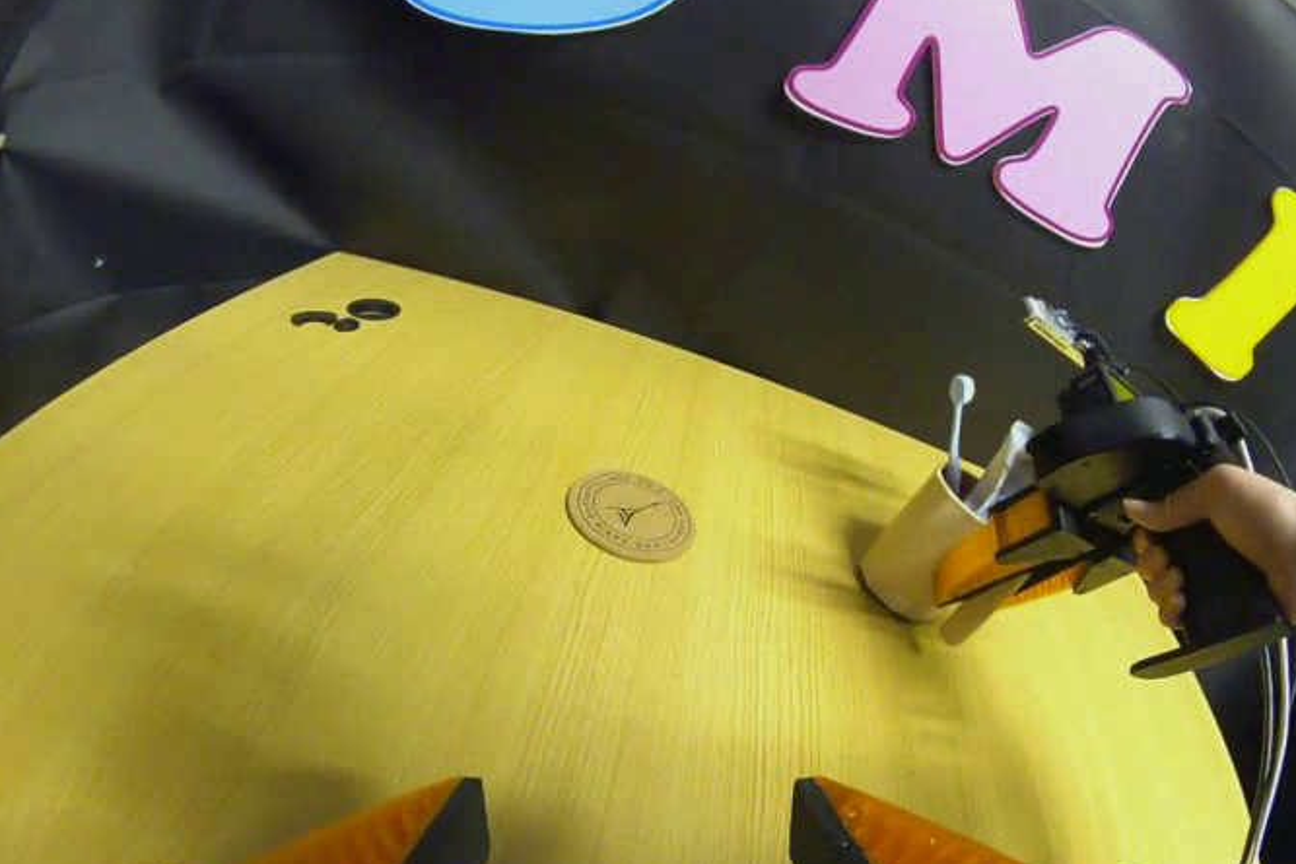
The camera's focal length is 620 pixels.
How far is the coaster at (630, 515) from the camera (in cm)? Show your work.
True span ≈ 9.0 cm
Edges: (573, 488), (688, 545)
Span in the image = √((688 − 573)² + (545 − 488)²) = 128 px
Distance = focal length × true span ÷ span in the image = 620 × 9.0 ÷ 128 = 43.6 cm
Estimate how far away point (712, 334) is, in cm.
63.1
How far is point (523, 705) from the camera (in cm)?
28.0
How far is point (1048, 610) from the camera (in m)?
0.505
